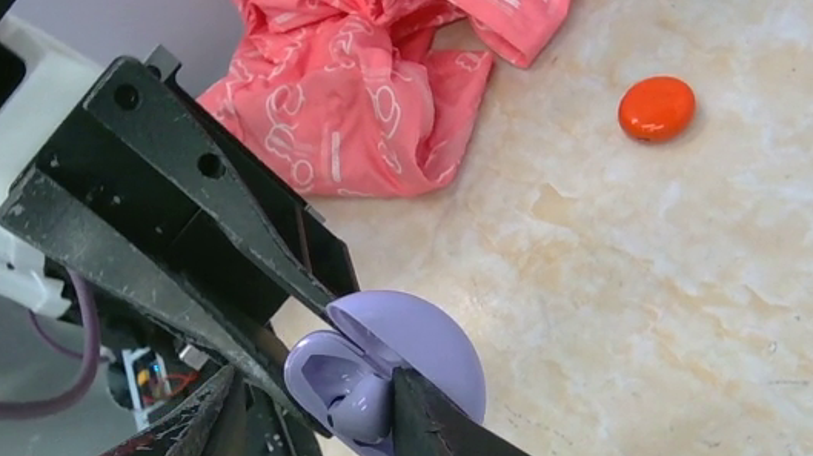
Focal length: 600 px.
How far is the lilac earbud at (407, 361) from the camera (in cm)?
14.9
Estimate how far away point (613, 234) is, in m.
0.42
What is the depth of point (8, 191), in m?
0.19
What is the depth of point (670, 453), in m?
0.36
